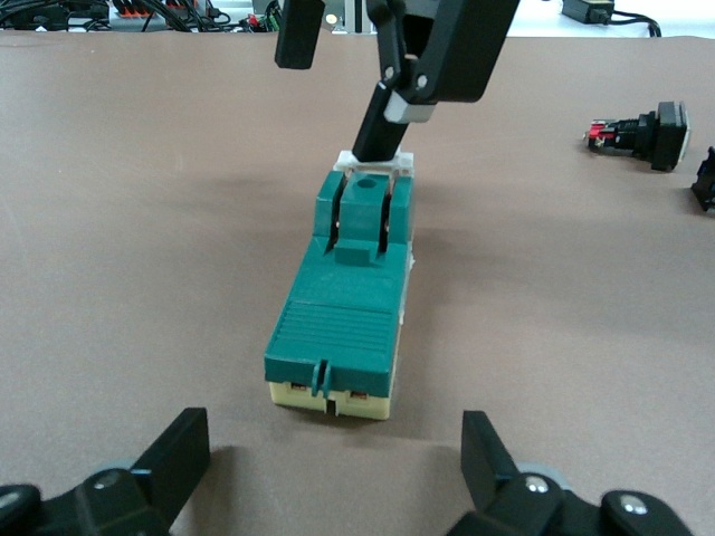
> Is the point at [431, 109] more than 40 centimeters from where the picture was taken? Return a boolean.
false
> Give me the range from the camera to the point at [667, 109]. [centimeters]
30.5
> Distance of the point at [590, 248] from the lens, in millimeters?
237
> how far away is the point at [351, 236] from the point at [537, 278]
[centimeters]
10.0
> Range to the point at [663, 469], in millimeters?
143
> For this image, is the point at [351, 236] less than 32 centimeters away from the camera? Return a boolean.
true
